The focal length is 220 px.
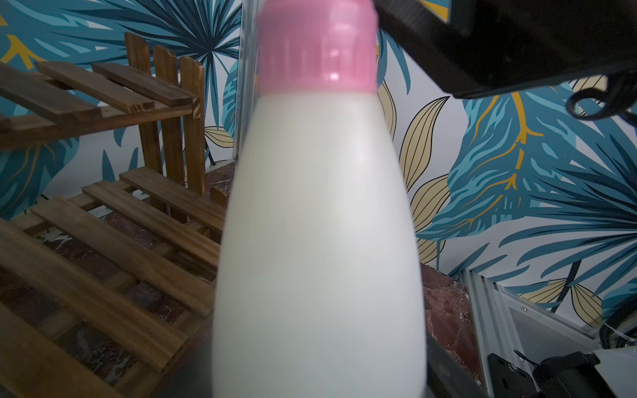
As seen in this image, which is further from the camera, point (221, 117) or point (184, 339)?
point (221, 117)

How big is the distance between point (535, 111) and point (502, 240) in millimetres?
274

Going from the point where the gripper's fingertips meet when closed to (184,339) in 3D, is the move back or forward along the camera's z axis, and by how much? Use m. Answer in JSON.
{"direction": "forward", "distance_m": 0.075}

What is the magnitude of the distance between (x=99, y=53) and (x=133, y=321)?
0.407 meters

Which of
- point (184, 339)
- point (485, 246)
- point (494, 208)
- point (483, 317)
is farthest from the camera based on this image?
point (485, 246)

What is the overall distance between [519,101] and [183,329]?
60.6 centimetres

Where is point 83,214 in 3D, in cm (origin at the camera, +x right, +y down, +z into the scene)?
(-23.8, 1.6, 22.5)

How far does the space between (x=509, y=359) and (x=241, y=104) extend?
2.705 feet

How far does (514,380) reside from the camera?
0.375 meters

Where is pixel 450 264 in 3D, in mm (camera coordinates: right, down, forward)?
(361, 169, 608)

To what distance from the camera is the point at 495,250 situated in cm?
54.8

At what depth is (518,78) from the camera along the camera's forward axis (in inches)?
3.07

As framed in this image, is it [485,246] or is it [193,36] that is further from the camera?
[485,246]

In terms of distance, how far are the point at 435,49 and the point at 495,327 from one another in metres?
0.592

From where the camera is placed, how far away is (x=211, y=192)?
29.3cm

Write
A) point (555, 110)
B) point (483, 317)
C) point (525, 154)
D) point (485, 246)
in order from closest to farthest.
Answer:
point (555, 110) → point (525, 154) → point (483, 317) → point (485, 246)

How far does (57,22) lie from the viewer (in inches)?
11.87

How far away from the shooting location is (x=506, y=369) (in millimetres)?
388

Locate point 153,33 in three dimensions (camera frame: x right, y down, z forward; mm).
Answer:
(-300, -280, 404)

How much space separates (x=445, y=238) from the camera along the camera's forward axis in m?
0.584

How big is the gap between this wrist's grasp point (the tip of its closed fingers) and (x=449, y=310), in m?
0.497

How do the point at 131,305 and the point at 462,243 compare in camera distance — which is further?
the point at 462,243

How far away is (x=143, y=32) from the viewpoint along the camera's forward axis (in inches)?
15.40

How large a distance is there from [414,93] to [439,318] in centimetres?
44.2

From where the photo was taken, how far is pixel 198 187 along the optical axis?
0.297m

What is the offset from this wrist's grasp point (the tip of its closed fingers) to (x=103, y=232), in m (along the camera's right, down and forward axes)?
(-0.209, -0.019, 0.121)

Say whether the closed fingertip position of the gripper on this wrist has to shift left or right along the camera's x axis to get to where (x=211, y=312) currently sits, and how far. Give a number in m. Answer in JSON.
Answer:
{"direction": "left", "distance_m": 0.091}
